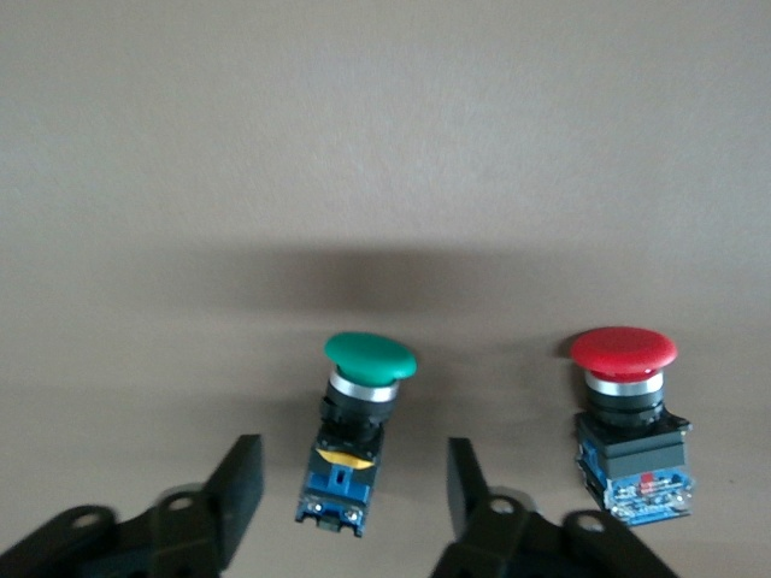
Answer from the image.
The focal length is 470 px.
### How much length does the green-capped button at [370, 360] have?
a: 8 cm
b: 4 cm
b

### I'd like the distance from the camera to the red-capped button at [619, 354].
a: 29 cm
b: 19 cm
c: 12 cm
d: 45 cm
b

